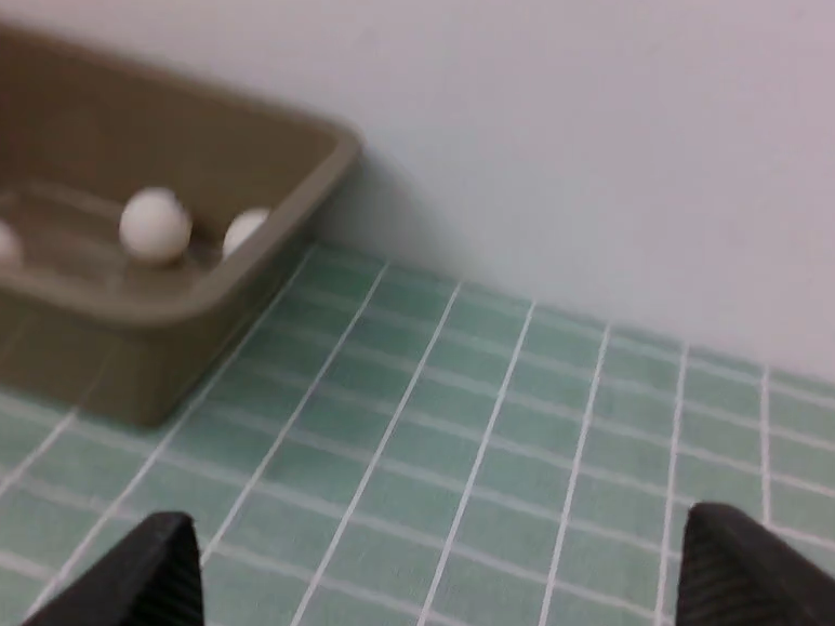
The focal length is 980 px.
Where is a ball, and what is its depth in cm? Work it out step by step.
Location: (157, 225)
Edge pixels: (155, 188), (155, 263)
Apparent size = 263 - 188 = 75 px
True size: about 4.1 cm
Depth = focal length * true size / apparent size = 980 * 4.1 / 75 = 53.6 cm
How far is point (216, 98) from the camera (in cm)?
51.4
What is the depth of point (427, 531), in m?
0.355
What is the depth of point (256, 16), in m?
0.523
